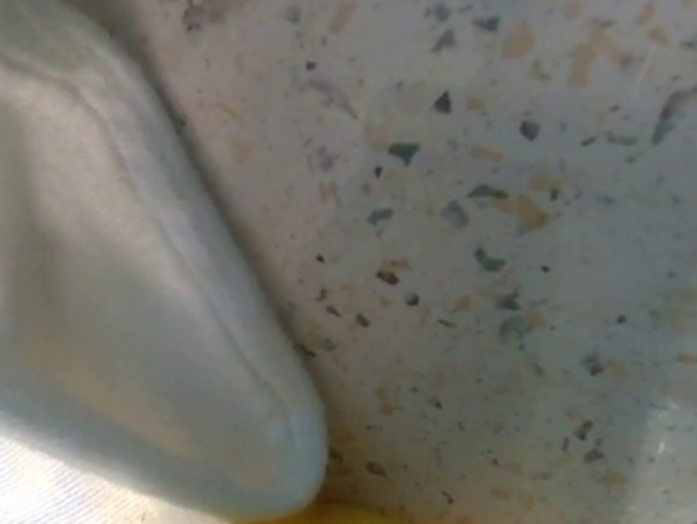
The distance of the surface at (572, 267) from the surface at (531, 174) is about 10 mm.
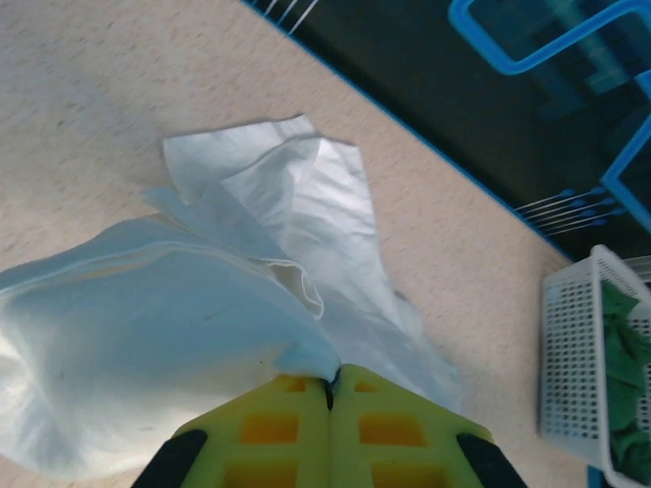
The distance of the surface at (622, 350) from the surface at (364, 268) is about 524 mm.
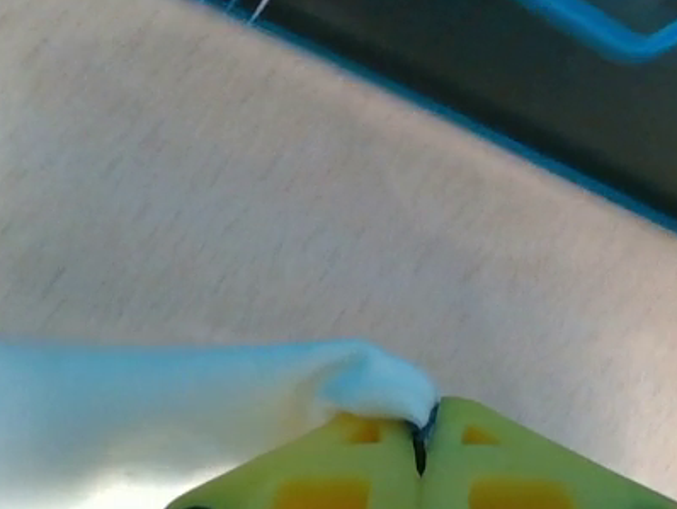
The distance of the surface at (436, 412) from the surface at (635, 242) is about 597 mm.
